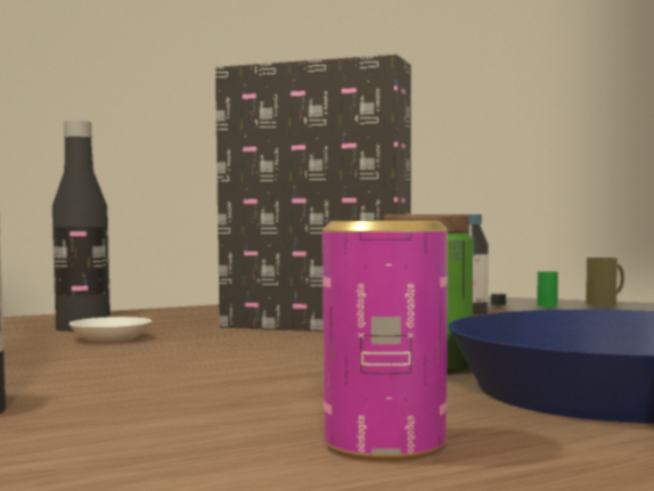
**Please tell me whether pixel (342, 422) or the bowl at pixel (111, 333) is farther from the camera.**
bowl at pixel (111, 333)

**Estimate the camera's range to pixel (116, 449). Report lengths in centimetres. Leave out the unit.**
45.2

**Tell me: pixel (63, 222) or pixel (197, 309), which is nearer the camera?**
pixel (63, 222)

